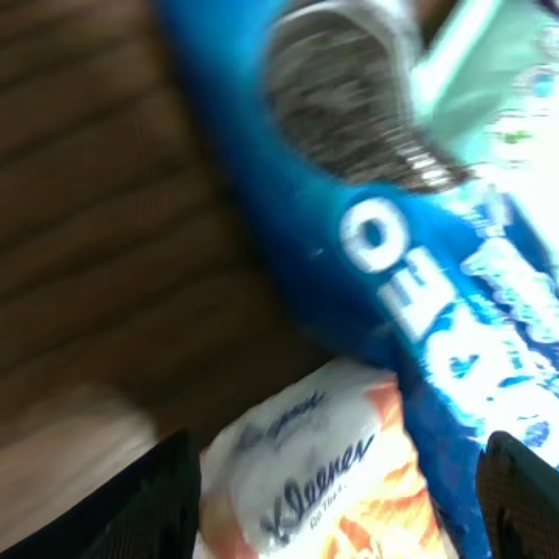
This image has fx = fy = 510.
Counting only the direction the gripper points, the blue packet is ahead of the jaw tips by 3 cm.
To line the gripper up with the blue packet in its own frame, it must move 3 cm up.
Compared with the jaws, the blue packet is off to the right.
